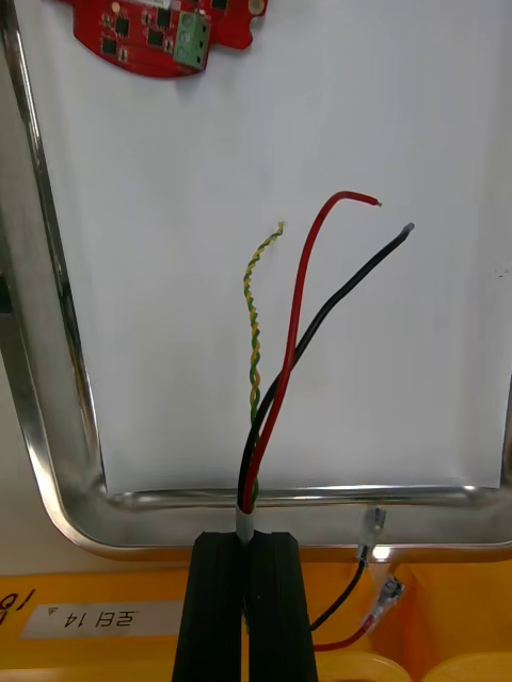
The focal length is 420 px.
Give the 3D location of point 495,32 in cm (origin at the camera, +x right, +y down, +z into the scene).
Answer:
(9.5, -11.8, 15.9)

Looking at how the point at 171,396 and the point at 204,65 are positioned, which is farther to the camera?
the point at 171,396

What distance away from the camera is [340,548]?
0.683 feet

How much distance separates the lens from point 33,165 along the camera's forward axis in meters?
0.179

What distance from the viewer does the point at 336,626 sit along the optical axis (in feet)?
0.683

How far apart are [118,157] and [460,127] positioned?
14.3 centimetres

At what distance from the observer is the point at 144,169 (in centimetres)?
18.2

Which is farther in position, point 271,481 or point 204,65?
point 271,481

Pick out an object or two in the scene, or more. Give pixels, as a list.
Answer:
- cable [286, 362]

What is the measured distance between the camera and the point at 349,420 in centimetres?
21.5

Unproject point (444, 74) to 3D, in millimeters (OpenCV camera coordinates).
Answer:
(78, -105, 164)

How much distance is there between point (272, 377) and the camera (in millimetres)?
210

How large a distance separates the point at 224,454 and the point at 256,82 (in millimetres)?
176

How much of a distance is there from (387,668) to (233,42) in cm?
26.9

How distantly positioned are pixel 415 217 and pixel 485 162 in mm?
35

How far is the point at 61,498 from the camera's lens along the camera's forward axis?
209 mm

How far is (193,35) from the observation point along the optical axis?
15.1cm

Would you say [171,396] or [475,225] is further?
[171,396]
